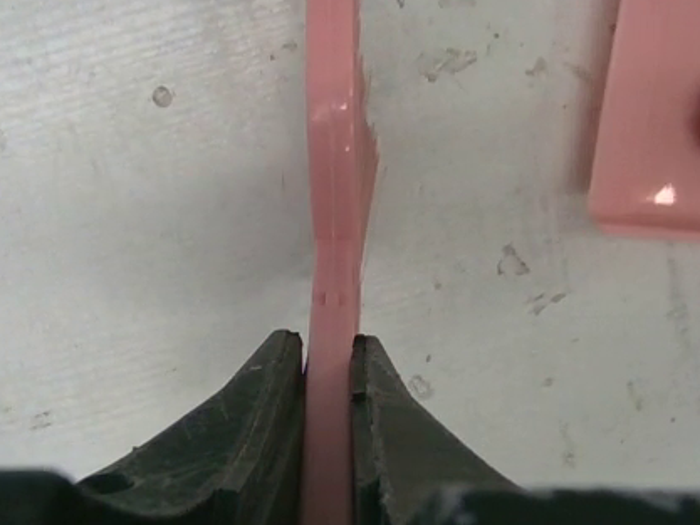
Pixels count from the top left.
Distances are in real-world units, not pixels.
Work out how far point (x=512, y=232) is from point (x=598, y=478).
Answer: Just about 0.113 meters.
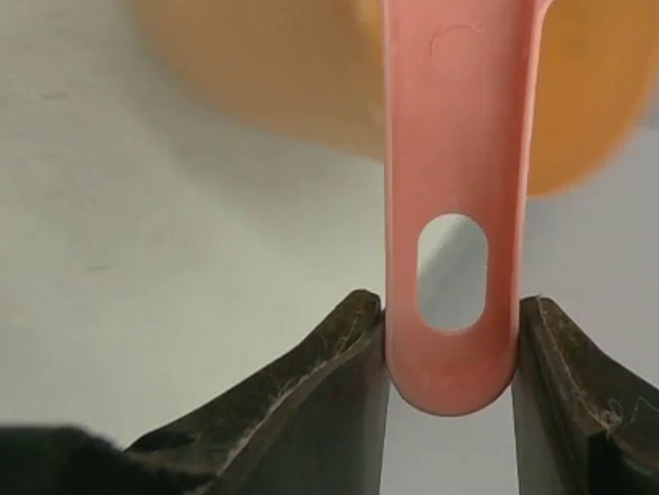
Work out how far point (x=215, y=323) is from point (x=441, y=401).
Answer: Just about 0.405 meters.
